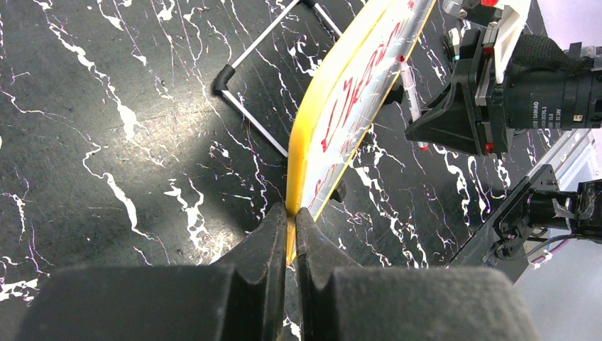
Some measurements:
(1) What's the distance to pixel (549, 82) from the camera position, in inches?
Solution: 8.4
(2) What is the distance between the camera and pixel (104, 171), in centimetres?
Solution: 24.1
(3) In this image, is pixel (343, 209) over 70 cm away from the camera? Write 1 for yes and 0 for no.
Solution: 0
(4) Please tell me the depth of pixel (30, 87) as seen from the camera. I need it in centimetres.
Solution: 22.1
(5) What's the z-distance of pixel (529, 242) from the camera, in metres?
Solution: 0.522
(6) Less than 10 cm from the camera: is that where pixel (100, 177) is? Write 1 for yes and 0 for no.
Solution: 0
